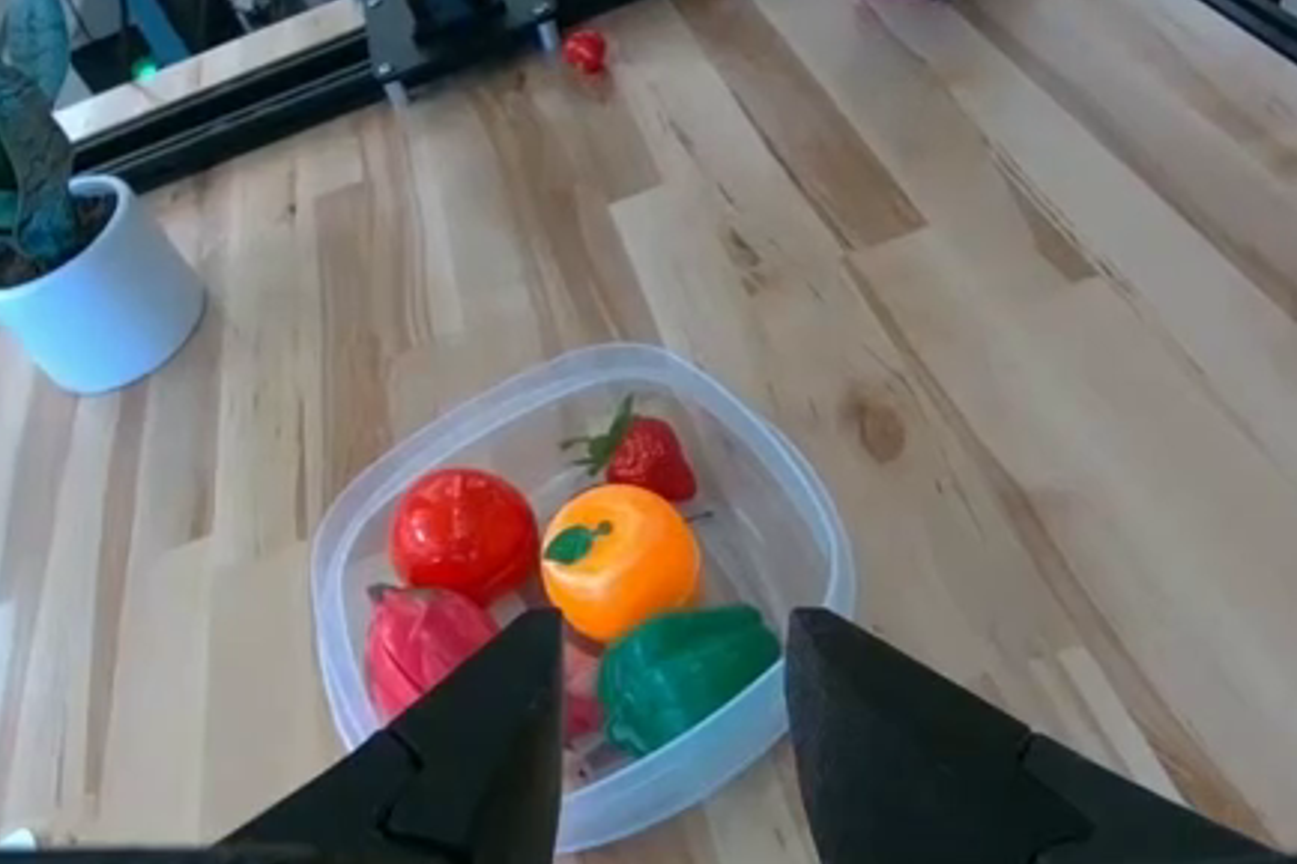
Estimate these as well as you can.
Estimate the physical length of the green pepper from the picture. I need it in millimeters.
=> about 56 millimeters
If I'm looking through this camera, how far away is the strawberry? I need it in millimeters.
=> about 350 millimeters
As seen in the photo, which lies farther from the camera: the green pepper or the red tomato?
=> the red tomato
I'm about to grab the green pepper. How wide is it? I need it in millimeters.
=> about 34 millimeters
